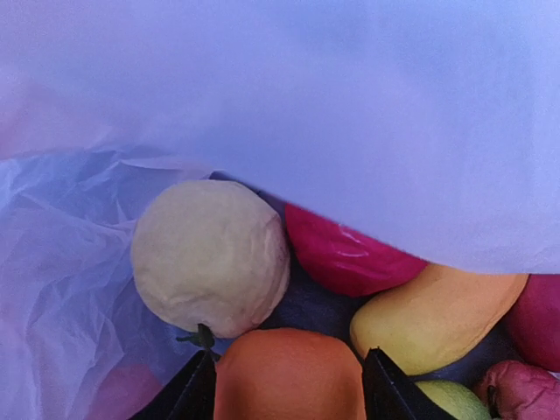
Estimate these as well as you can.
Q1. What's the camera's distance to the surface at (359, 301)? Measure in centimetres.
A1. 14.5 cm

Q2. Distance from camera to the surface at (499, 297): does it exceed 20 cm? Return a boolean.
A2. False

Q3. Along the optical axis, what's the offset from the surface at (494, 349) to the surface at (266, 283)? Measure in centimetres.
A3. -2.0 cm

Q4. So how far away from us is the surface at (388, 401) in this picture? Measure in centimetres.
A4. 6.5 cm

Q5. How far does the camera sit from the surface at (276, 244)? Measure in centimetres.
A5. 12.1 cm

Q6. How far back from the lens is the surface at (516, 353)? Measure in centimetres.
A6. 12.7 cm

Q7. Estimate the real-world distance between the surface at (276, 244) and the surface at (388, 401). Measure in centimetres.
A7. 7.4 cm

